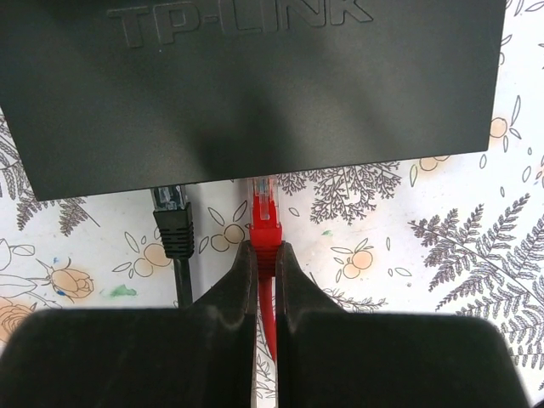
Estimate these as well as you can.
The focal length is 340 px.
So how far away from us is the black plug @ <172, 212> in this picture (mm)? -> 128 mm
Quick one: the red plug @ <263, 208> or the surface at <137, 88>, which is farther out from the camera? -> the red plug @ <263, 208>
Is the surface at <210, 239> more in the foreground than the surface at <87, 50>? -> nope
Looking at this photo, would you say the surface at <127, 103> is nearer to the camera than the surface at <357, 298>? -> yep
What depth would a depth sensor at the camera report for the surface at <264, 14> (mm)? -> 97 mm
